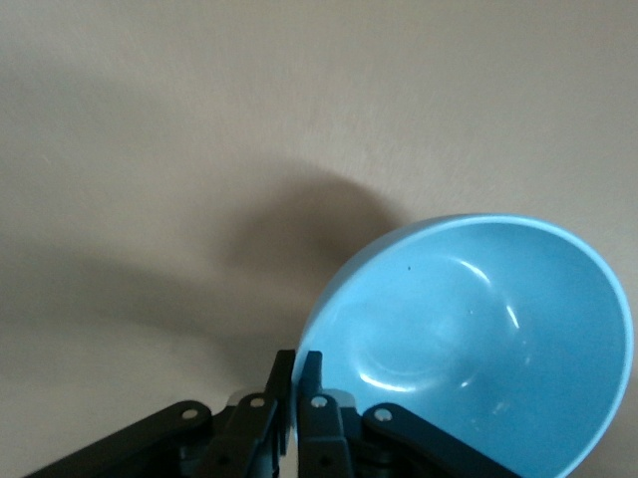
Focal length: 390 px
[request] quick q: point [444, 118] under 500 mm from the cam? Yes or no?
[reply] Yes.
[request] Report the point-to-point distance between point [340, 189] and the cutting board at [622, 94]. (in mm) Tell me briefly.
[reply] The camera can't see the cutting board from here.
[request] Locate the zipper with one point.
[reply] The camera can't see the zipper from here.
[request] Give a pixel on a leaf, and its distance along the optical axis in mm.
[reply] I can't see the leaf here.
